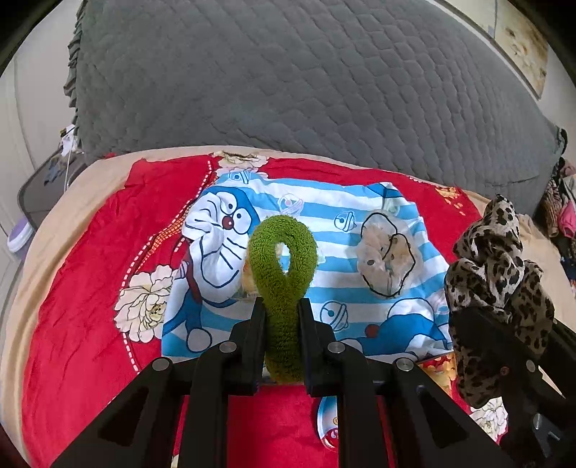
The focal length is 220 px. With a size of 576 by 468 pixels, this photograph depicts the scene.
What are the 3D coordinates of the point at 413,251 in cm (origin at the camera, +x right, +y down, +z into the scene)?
(15.6, 0.6, 23.8)

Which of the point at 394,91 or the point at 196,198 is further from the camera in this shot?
the point at 394,91

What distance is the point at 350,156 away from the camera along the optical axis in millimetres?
513

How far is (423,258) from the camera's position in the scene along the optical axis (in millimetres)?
252

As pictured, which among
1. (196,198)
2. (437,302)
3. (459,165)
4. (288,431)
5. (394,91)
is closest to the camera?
(288,431)

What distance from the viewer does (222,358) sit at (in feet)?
0.237

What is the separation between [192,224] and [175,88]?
15.11 inches

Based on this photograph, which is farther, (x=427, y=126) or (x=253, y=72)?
(x=427, y=126)

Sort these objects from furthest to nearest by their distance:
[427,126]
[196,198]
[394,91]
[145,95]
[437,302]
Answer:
[427,126], [394,91], [145,95], [196,198], [437,302]

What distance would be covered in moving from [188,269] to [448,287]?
0.207 meters

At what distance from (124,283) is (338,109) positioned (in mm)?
527

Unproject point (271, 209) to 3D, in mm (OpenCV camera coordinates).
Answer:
(-18, -51, 300)

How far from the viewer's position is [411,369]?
6.1cm

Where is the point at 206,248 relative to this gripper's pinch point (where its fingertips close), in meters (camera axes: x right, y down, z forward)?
(-0.080, -0.032, 0.088)

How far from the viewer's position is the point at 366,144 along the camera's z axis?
1.606 feet

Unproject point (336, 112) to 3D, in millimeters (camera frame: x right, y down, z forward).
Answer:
(119, -310, 436)

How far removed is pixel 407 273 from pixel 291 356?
19.5cm

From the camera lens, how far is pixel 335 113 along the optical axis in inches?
17.34

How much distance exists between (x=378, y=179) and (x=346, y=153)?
0.445 ft

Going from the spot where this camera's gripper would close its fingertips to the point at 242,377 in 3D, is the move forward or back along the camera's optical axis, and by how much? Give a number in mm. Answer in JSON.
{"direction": "back", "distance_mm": 62}

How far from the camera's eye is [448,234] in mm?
334

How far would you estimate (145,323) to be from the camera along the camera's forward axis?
193mm

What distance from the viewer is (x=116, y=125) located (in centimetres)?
38.6

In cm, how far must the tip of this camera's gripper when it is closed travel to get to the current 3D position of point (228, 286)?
13.6

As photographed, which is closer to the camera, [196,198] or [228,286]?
[228,286]

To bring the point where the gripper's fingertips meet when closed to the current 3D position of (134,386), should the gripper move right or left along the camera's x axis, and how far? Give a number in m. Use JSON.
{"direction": "left", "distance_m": 0.050}

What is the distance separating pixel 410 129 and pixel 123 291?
67.5 cm
